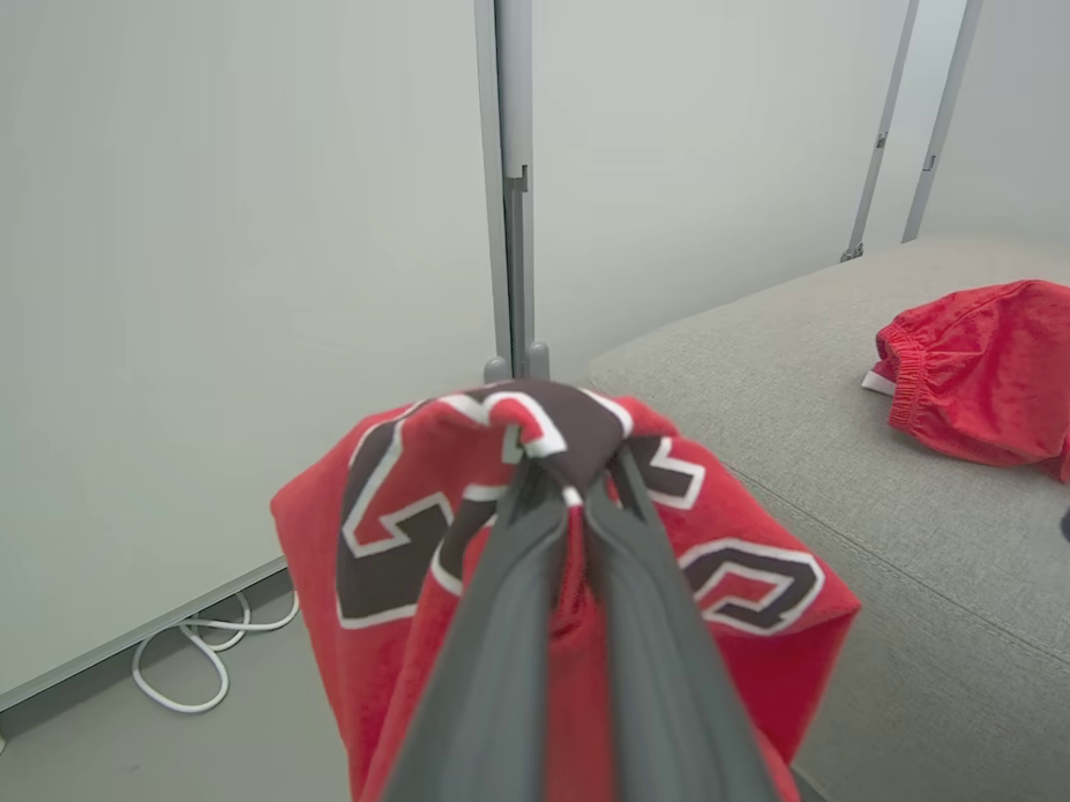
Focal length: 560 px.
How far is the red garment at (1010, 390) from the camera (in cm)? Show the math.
Real span ≈ 13.2 cm
Edge pixels: (1002, 465), (1022, 282)
Apparent span = √((1022 - 1002)² + (465 - 282)²) = 184 px
Distance from the camera = focal length × real span / apparent span = 560 × 13.2 / 184 = 40.2 cm
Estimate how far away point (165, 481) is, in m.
0.578
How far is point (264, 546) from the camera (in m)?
0.681
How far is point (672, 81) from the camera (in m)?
0.837
